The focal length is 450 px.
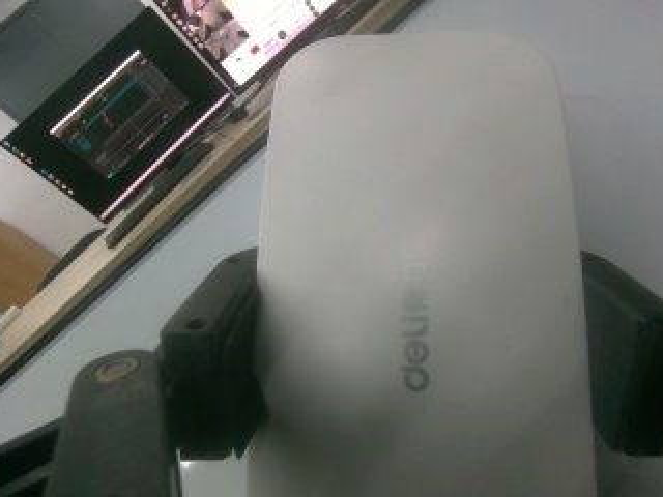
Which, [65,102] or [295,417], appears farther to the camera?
[65,102]

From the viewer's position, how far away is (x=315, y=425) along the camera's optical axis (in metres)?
0.082

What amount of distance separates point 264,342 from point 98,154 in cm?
164.9

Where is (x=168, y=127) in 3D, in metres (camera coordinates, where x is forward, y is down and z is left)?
(1.570, -0.412, 0.549)

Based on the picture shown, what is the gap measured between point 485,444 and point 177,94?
1.658m

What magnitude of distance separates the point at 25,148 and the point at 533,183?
170.0 centimetres

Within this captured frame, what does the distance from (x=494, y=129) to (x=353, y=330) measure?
0.161ft

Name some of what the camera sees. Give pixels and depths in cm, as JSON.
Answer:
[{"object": "white eraser", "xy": [423, 270], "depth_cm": 8.4}]

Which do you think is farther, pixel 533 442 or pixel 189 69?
pixel 189 69

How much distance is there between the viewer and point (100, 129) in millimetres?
1498

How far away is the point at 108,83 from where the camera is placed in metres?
1.464

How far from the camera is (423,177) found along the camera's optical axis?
0.088m

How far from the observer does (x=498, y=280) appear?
8.2 cm

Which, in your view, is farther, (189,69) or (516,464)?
(189,69)

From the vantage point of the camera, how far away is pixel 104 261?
51.51 inches

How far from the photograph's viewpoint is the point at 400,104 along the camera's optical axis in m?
0.093

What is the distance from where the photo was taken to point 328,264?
0.286 ft

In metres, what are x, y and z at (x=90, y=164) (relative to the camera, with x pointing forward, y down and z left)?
(1.524, -0.274, 0.784)
